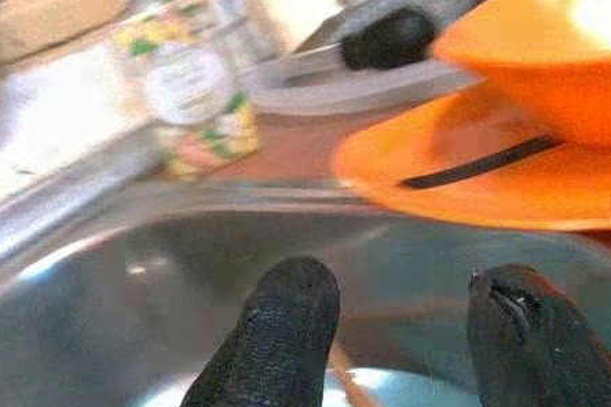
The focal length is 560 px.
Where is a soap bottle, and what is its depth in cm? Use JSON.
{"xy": [169, 47], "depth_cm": 38.3}
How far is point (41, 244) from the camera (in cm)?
38.4
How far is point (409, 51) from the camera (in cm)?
40.5
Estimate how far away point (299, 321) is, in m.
0.077
